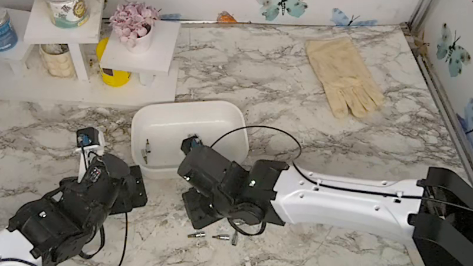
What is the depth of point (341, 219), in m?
0.532
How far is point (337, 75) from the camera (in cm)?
111.4
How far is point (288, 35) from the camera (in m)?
1.215
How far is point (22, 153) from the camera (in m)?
0.991
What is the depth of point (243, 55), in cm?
116.9
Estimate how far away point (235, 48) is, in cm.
118.8
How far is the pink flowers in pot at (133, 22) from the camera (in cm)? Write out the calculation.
Edges: (113, 14), (153, 31)
Physical size ≈ 8.7 cm
Size in pixels = sqrt((153 - 113)^2 + (31 - 14)^2) = 43 px
Focal length ≈ 440 px
Distance = focal length * physical size / size in pixels = 440 * 8.7 / 43 = 89.0 cm
